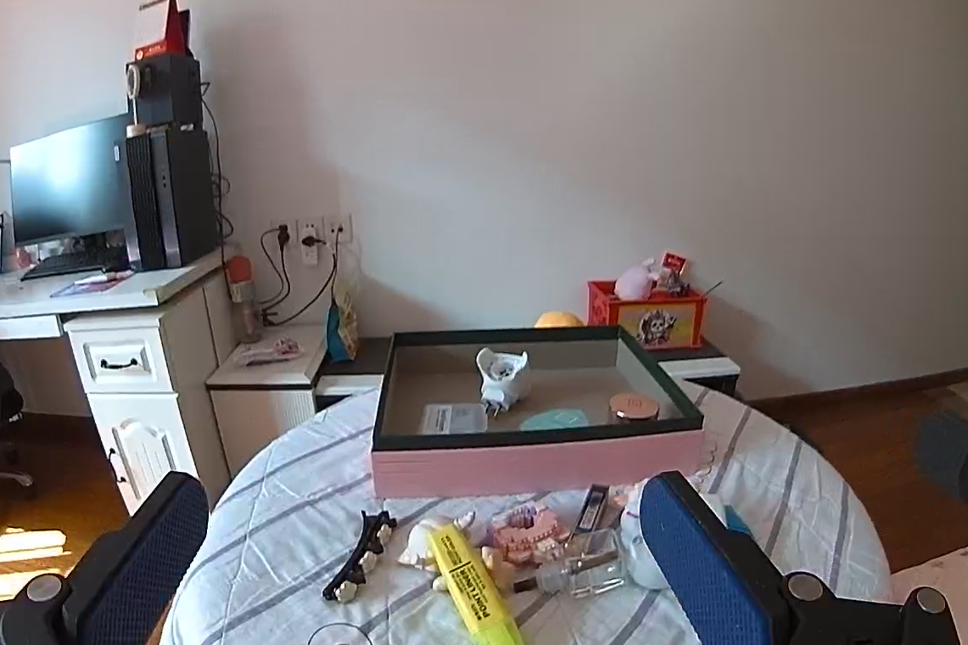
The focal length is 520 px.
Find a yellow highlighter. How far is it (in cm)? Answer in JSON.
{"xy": [478, 594], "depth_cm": 27.1}
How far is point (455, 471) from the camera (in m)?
0.399
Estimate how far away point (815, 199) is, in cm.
146.3
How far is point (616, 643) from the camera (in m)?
0.249
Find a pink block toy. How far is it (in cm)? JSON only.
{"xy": [521, 530], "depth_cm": 33.2}
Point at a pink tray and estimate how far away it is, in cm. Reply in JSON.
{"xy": [534, 471], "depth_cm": 39.8}
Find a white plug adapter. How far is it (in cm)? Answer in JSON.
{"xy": [504, 373], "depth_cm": 54.4}
